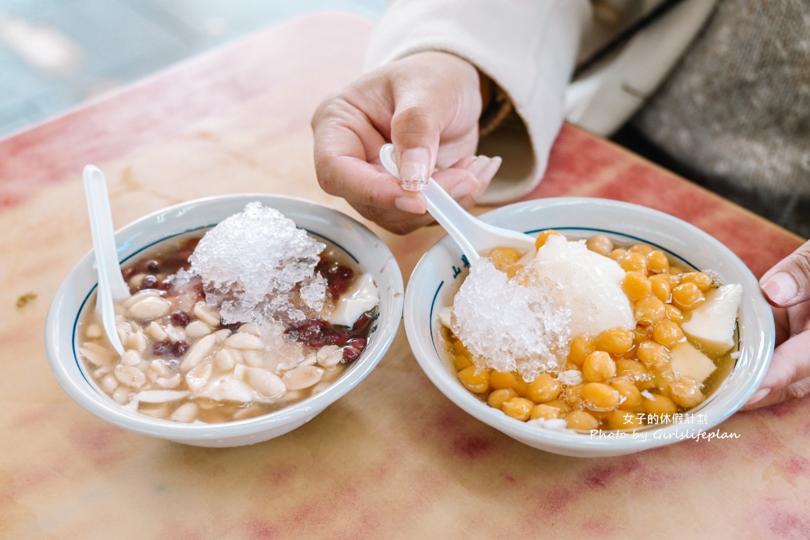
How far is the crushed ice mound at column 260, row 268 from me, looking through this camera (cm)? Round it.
The crushed ice mound at column 260, row 268 sits 42 cm from the camera.

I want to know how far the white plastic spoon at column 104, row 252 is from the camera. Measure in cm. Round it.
Looking through the camera, the white plastic spoon at column 104, row 252 is about 42 cm away.

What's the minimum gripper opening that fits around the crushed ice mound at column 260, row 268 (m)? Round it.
Edge to edge, the crushed ice mound at column 260, row 268 spans 0.06 m.

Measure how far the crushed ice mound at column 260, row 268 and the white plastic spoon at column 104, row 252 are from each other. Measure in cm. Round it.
The real-world distance between the crushed ice mound at column 260, row 268 and the white plastic spoon at column 104, row 252 is approximately 7 cm.

